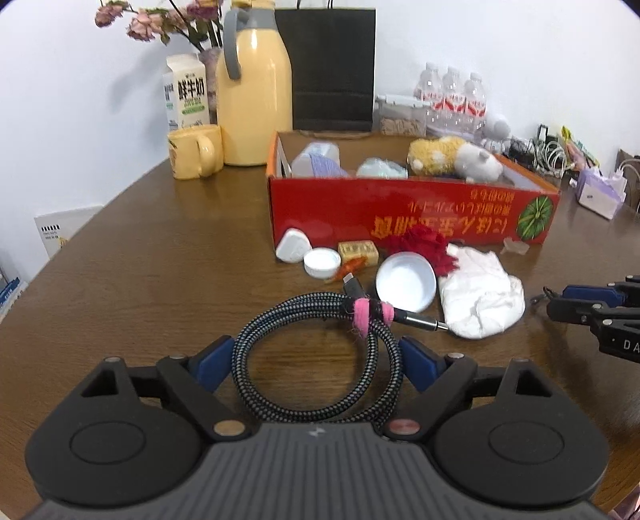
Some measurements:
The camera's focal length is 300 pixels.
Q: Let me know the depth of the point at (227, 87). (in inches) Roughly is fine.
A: About 16 inches from the camera.
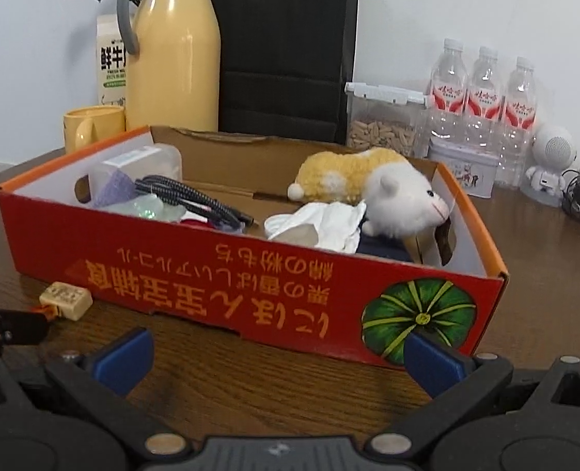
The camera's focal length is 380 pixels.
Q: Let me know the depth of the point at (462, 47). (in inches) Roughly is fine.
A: About 21 inches from the camera.
